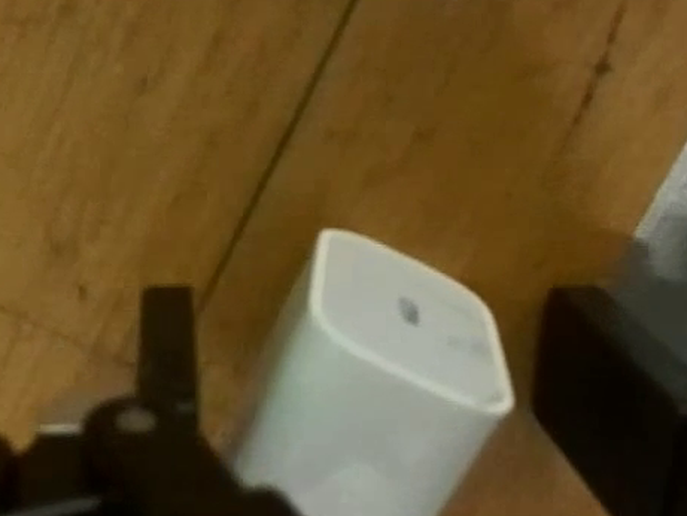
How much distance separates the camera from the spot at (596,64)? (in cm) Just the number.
15.7
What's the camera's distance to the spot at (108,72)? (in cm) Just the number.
15.9
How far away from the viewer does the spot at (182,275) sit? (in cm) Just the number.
16.9
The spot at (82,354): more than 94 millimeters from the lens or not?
Yep
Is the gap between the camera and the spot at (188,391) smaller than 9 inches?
Yep
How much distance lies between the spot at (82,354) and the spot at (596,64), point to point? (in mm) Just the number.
89
